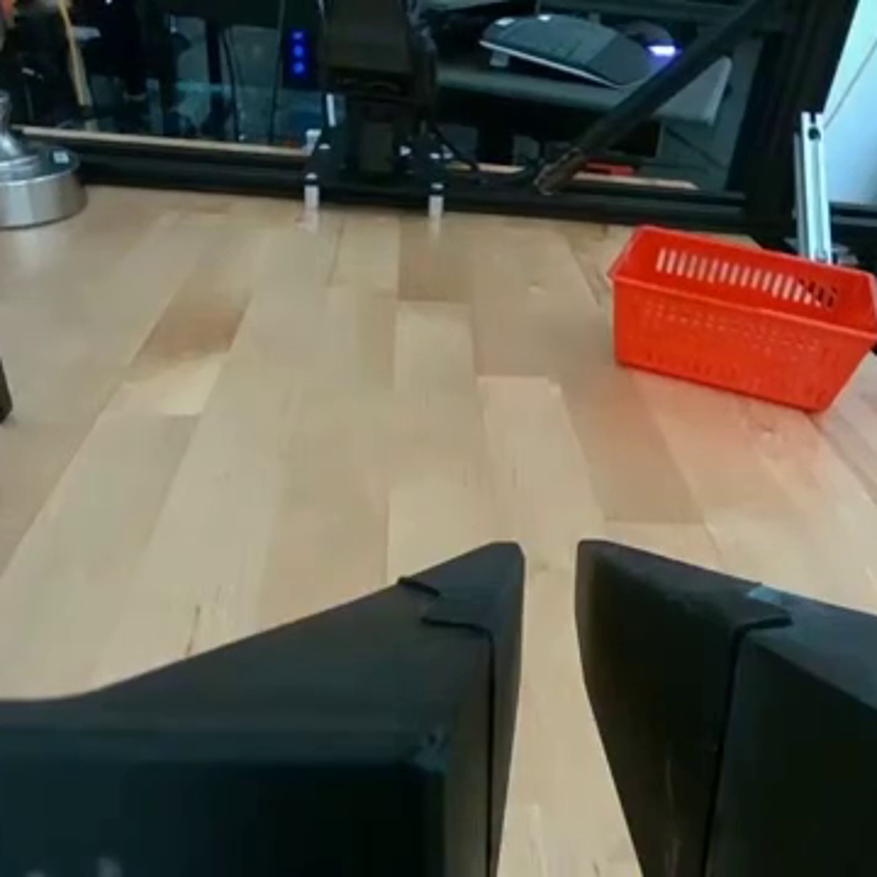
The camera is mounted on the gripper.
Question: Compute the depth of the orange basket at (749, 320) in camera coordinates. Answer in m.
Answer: 0.442

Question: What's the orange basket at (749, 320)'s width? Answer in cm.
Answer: 14.5

